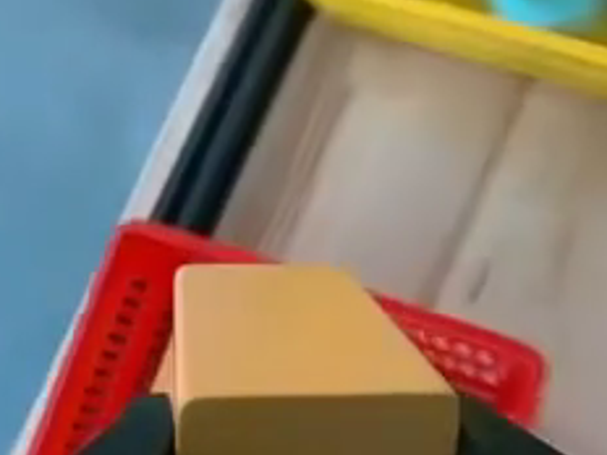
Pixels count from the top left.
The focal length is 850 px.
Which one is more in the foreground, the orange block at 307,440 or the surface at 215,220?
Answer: The orange block at 307,440.
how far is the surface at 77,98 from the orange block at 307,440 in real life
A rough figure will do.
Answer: 145 cm.
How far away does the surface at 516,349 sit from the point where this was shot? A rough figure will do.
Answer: 25 cm.
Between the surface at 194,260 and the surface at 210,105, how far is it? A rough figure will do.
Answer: 8 cm.
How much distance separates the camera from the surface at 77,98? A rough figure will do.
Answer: 146 cm.
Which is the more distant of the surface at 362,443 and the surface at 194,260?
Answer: The surface at 194,260.
